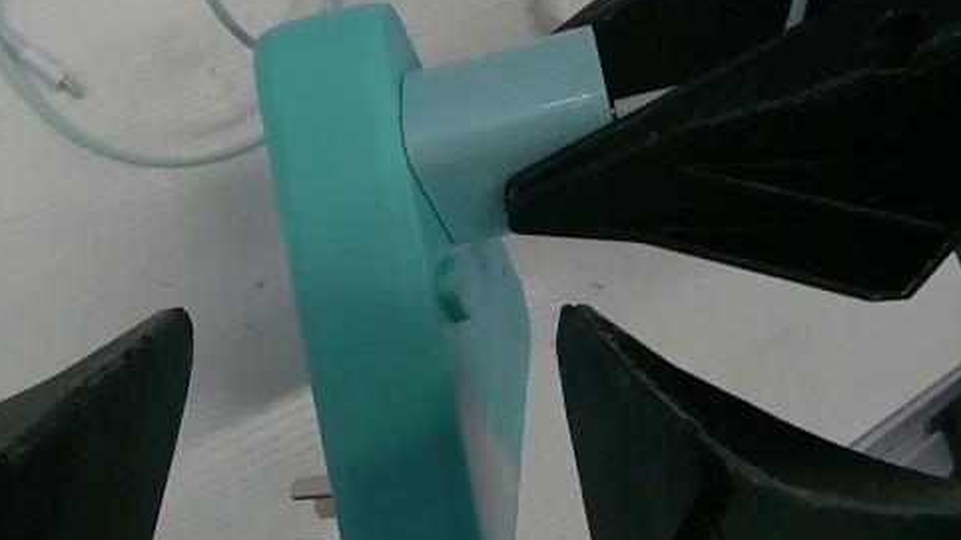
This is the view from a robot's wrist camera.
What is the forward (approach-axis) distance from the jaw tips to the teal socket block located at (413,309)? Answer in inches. About 0.2 inches along the axis.
